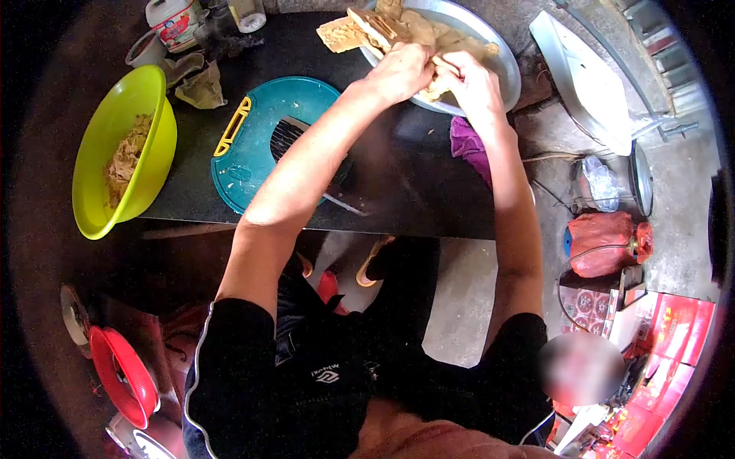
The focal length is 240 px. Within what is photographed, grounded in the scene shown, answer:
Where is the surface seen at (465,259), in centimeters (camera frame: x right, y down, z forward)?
(50.0, 16.1, 112.6)

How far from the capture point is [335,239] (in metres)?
1.029

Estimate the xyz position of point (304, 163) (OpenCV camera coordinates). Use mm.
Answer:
(-69, -70, 244)

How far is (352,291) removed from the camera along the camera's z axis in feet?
3.433

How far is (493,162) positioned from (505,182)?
0.030m

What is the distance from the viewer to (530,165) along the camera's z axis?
119.6cm

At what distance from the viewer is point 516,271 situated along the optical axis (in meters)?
0.267

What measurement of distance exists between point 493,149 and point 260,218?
297 millimetres

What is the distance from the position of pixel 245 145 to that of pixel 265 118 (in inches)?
2.63

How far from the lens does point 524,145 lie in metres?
1.164

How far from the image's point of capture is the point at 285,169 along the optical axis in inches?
9.69

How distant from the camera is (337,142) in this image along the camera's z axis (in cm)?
24.9

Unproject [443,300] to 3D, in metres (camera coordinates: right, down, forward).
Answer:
(0.376, 0.362, 1.096)

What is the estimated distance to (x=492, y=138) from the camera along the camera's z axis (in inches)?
9.98

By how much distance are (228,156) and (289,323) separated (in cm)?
37.7

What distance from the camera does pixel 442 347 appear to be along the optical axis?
1.074 m
